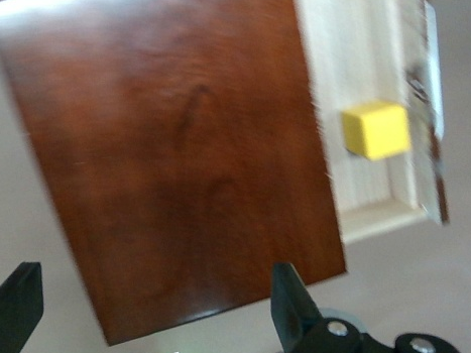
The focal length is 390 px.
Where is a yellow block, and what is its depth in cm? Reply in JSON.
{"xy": [375, 126], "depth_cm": 41.4}
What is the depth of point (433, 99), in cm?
38.8
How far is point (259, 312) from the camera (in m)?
0.65
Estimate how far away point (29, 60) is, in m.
0.32
